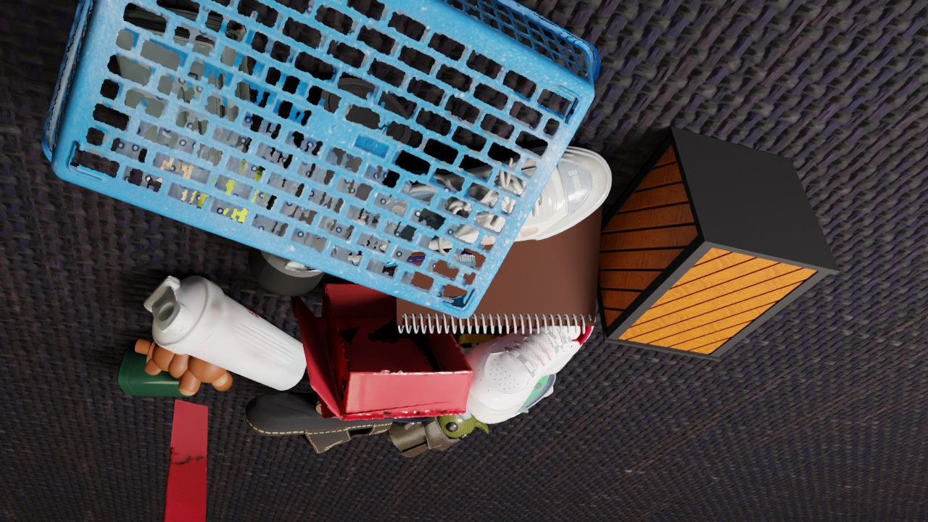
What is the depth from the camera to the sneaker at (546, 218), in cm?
62.2
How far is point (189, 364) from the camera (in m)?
0.871
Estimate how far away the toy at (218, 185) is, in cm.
65.2
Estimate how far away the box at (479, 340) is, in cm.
99.8
